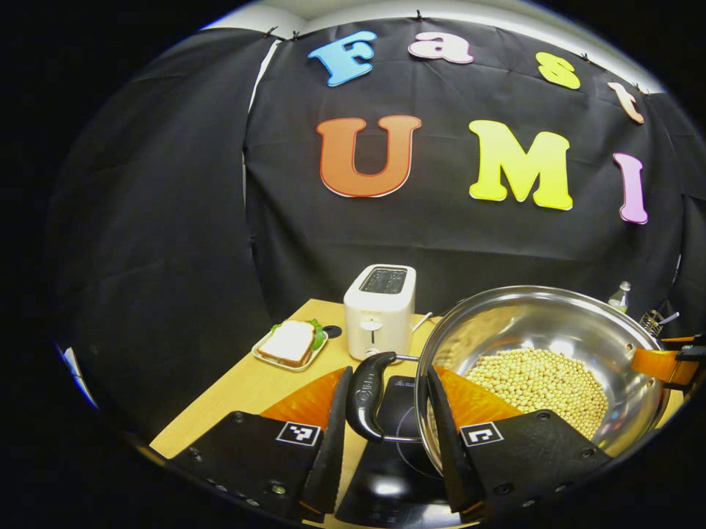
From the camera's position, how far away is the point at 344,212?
0.676 m

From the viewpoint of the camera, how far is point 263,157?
0.669 m

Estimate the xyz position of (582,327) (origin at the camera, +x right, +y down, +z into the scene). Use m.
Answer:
(0.245, 0.080, 0.154)

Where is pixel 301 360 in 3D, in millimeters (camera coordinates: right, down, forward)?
(-106, 204, 406)

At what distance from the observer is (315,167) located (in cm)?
65.1

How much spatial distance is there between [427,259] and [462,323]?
48.7 cm

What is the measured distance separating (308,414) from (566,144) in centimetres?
87.4

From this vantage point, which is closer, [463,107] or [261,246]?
[463,107]

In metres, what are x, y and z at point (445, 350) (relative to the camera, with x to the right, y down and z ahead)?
(0.072, 0.080, 0.166)

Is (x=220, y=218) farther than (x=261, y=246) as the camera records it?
No

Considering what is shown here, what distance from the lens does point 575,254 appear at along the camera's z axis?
0.472 metres

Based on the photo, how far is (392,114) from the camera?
0.551 metres

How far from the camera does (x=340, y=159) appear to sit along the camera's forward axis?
63.0 centimetres

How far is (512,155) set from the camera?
0.490 meters

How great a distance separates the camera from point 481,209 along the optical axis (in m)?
0.572

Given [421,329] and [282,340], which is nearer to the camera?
[282,340]

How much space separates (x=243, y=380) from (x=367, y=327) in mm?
283

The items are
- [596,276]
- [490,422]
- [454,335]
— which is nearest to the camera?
[490,422]

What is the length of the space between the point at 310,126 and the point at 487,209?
0.610m

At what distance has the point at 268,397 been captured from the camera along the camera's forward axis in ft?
1.110

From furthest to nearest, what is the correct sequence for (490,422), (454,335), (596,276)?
(596,276) → (454,335) → (490,422)

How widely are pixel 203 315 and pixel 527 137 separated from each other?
3.791ft

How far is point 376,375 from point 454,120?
0.722 m
